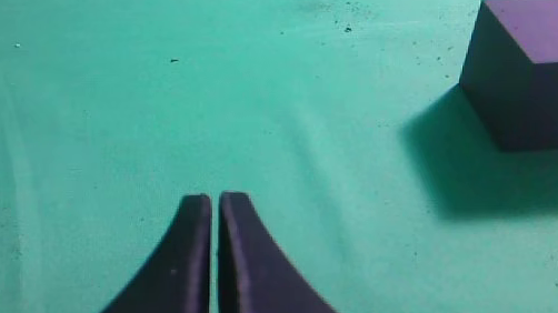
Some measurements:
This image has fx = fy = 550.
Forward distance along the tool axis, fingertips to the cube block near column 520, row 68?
6.3in.
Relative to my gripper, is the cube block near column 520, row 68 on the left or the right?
Right.
